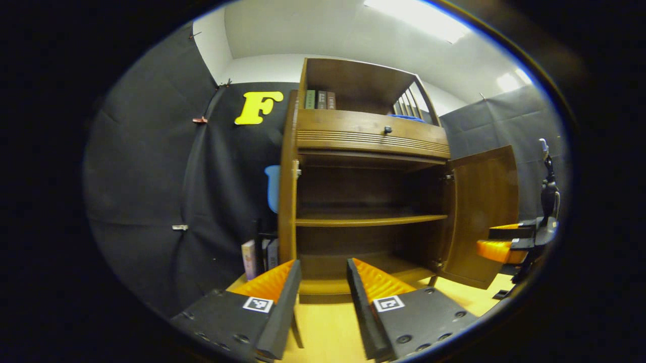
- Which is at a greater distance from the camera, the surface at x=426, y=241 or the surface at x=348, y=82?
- The surface at x=348, y=82
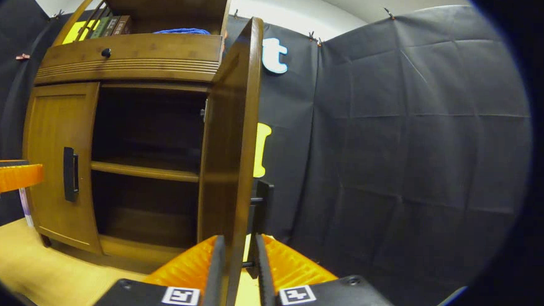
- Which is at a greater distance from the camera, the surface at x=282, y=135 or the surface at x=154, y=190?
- The surface at x=282, y=135
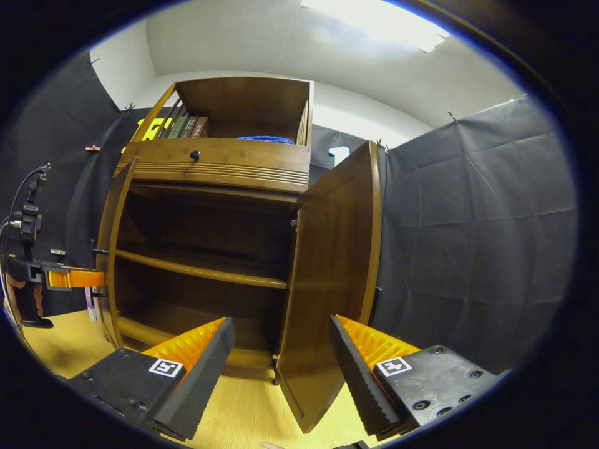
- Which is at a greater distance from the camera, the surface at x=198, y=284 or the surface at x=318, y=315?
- The surface at x=198, y=284
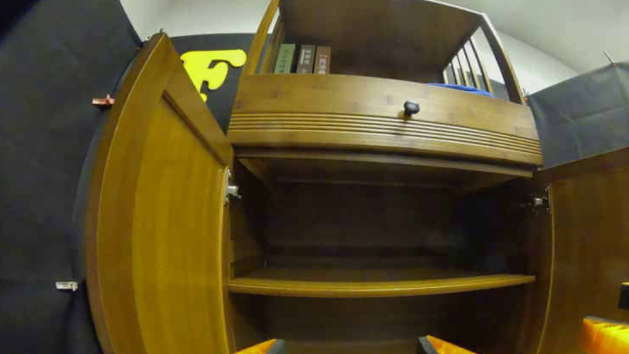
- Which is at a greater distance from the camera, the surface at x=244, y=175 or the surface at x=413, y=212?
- The surface at x=413, y=212
